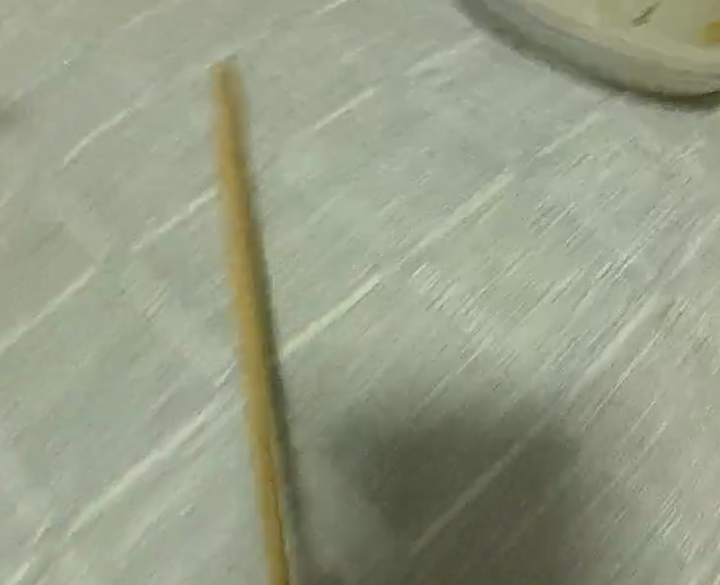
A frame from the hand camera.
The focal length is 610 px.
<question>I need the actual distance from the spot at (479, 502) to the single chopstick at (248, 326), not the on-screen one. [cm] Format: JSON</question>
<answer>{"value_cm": 8.9}</answer>
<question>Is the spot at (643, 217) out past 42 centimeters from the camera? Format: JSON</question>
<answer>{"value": false}</answer>
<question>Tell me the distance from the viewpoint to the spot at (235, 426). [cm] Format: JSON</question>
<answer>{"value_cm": 17.2}</answer>
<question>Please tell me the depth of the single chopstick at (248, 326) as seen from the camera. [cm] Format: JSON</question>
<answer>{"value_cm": 19.1}</answer>
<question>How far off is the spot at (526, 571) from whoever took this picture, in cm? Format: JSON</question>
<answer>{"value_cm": 15.2}</answer>
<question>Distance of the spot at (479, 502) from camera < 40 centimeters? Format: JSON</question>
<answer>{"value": true}</answer>
